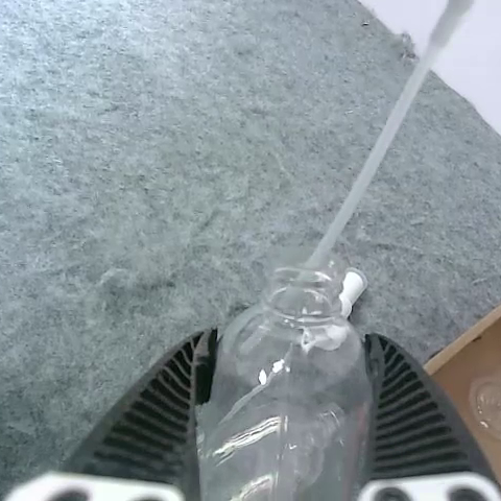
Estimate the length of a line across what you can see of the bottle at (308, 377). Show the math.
Actual span ≈ 4.1 cm
Edge pixels: (213, 377), (367, 377)
Span in pixels = 367 - 213 = 154 px
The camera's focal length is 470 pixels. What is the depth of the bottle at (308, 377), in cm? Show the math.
Distance from the camera = focal length * actual span / span in pixels = 470 * 4.1 / 154 = 12.5 cm
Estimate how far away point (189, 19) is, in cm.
40.3
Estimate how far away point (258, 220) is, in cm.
30.9
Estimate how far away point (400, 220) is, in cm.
35.6
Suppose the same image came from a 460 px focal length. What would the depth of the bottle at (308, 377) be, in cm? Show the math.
Distance from the camera = focal length * actual span / span in pixels = 460 * 4.1 / 154 = 12.2 cm
